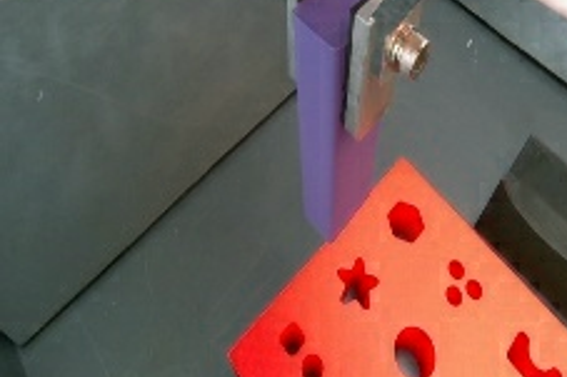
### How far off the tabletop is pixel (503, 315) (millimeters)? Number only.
49

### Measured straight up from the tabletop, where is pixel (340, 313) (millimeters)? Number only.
49

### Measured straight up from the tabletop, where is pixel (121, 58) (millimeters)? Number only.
107

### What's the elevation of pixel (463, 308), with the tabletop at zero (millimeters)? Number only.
49

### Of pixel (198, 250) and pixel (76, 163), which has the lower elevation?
pixel (198, 250)

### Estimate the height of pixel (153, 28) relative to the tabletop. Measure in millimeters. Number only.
111

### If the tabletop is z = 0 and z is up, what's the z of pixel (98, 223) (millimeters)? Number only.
36

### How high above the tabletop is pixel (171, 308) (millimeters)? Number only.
0

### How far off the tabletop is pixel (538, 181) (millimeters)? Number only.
15

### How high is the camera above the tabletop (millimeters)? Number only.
387

